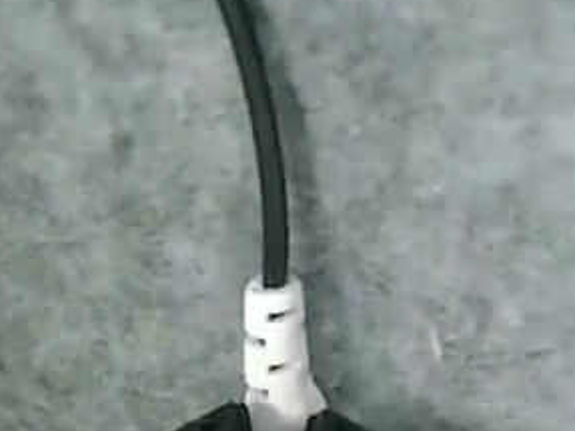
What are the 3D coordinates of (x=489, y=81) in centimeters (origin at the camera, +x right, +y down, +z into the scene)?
(2.4, -1.6, 10.9)

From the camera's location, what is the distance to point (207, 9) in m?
0.118

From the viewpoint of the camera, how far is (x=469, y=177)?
11.4 cm

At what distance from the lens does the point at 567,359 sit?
0.390ft

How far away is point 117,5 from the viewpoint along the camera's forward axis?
12.2 centimetres

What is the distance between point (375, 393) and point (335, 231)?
0.026 meters

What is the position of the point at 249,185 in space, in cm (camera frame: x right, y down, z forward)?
(-0.5, -0.4, 12.5)

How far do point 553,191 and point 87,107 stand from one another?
0.064 meters

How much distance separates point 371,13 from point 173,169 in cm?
3.6

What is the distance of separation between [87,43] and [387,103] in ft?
0.136

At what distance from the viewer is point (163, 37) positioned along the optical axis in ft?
0.397

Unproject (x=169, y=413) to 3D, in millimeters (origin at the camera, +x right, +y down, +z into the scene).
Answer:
(-19, 32, 144)

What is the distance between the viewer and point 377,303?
12.5cm

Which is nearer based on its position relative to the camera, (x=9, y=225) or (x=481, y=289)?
(x=481, y=289)

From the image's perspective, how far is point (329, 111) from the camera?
4.62 inches

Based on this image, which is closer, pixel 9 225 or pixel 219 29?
pixel 219 29

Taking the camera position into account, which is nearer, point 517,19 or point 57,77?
point 517,19

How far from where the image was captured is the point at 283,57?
0.117 meters

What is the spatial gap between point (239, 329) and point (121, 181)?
0.027m

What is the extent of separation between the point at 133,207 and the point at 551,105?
60mm

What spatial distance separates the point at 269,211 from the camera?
120 mm
